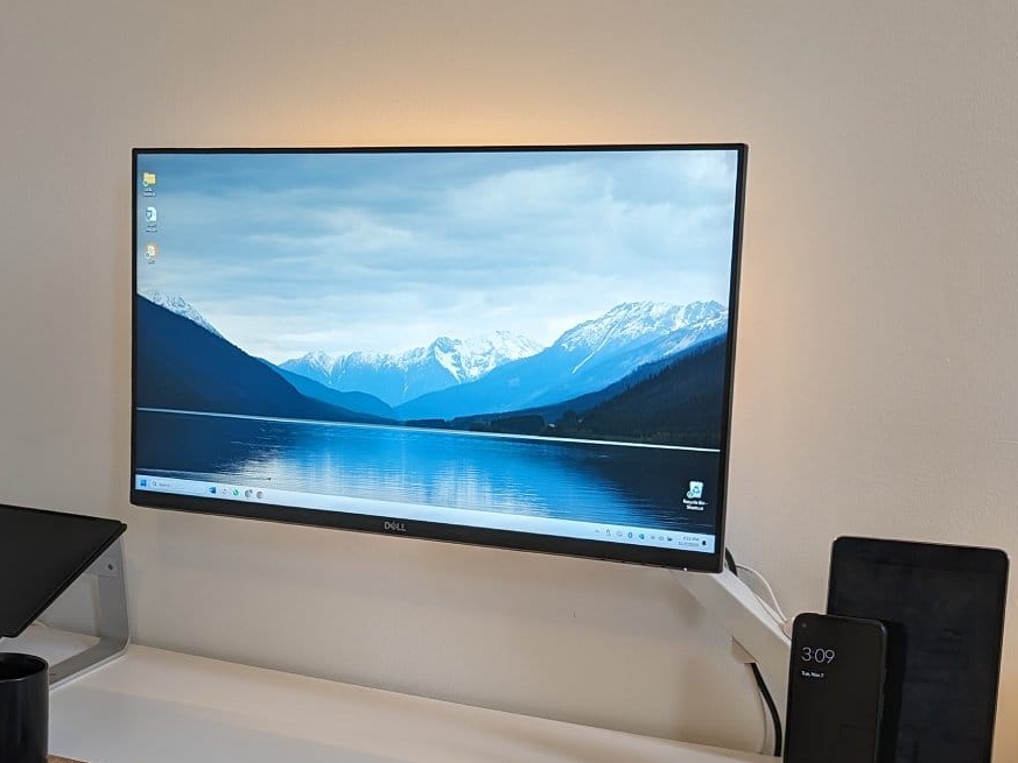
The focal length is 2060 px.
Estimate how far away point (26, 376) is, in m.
2.044
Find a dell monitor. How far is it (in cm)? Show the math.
Location: (443, 341)
Opposite edges: (135, 323), (732, 360)
Span in pixels = sqrt((732 - 135)^2 + (360 - 323)^2) = 598 px
Physical span ≈ 49.1 cm
Depth = focal length * physical span / span in pixels = 2060 * 49.1 / 598 = 169.1 cm
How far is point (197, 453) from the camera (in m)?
1.835
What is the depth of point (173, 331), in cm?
183.1
